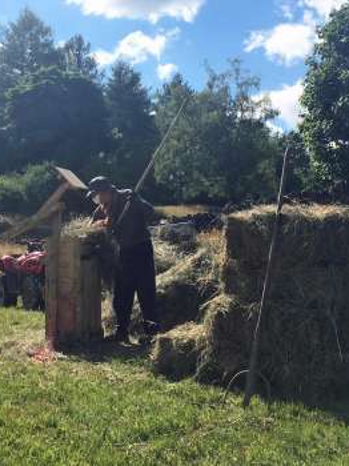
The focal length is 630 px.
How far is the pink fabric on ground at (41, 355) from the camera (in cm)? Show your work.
Endpoints: (30, 357), (55, 353)
Real size ~ 28.4 cm
Size in the image = sqrt((55 - 30)**2 + (357 - 353)**2) = 25 px
Distance = focal length * real size / size in the image = 630 * 28.4 / 25 = 715.7 cm
